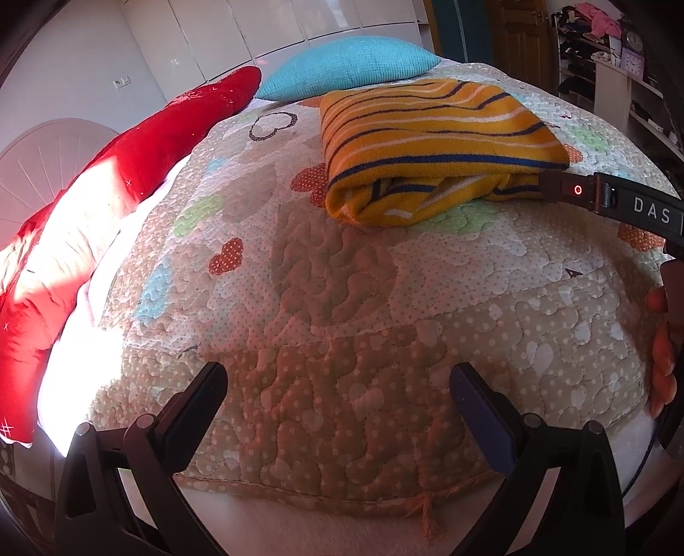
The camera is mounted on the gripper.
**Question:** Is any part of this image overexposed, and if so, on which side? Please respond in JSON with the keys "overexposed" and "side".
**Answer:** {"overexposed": true, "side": "left"}

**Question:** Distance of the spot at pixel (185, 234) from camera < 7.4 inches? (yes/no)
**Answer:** No

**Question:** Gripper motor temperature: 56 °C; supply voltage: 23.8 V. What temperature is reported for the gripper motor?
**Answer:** 56 °C

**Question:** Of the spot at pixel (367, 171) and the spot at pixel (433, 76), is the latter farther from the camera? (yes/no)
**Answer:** Yes

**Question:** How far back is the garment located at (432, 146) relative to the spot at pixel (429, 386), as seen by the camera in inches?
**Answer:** Approximately 1.3 inches

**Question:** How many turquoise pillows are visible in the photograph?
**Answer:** There is one turquoise pillow visible.

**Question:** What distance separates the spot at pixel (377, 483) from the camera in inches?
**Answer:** Approximately 3.8 inches

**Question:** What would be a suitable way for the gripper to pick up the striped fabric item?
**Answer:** Pinch the folded layers together gently

